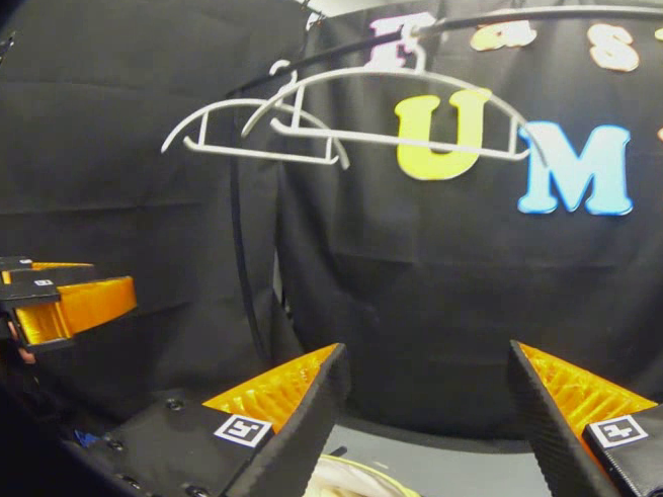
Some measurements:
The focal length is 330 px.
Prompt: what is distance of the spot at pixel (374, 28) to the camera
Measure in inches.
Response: about 37.6 in

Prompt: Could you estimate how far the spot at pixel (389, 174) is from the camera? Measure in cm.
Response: about 95.8 cm

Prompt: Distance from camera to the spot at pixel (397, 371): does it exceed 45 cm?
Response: yes

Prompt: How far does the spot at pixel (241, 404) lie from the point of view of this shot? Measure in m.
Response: about 0.110 m

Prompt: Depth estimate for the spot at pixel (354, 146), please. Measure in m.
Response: about 1.008 m

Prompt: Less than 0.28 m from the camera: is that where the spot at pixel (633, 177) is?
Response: no

